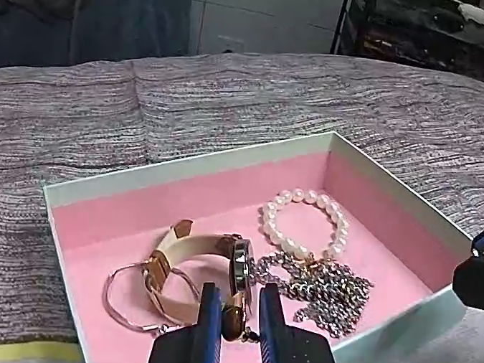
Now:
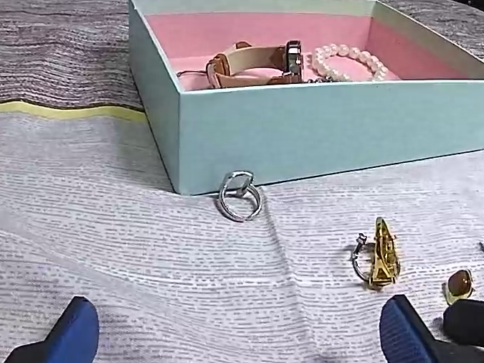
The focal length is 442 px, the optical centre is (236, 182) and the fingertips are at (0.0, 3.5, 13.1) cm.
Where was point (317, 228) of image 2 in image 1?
out of view
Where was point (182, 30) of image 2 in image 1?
[109, 214]
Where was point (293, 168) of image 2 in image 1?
out of view
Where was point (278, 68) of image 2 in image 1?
[225, 260]
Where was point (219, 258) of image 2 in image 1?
out of view
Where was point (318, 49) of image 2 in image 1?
[269, 205]
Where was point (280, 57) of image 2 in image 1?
[226, 249]
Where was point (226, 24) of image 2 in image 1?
[159, 199]
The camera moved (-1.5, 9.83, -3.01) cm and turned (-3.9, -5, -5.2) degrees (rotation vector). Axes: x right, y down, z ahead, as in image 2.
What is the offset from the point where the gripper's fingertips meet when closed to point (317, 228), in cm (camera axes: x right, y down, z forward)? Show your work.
Same point in image 1: out of view, so can't triangulate
Depth ~ 17.8 cm
Right of the camera = (x - centre x) * depth / focal length = (317 - 236) * 17.8 / 442 = 3.3 cm
Down from the camera = (y - centre y) * depth / focal length = (228 - 182) * 17.8 / 442 = 1.9 cm
Offset = (right, down, depth) - fingertips = (3.3, 1.9, 17.8) - (0.0, 3.5, 13.1) = (3.3, -1.6, 4.7) cm
Between the fingers? no
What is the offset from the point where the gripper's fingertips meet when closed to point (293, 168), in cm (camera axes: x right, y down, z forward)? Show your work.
Same point in image 1: out of view, so can't triangulate
Depth ~ 19.7 cm
Right of the camera = (x - centre x) * depth / focal length = (293 - 236) * 19.7 / 442 = 2.5 cm
Down from the camera = (y - centre y) * depth / focal length = (168 - 182) * 19.7 / 442 = -0.6 cm
Offset = (right, down, depth) - fingertips = (2.5, -0.6, 19.7) - (0.0, 3.5, 13.1) = (2.5, -4.1, 6.6) cm
Between the fingers? no
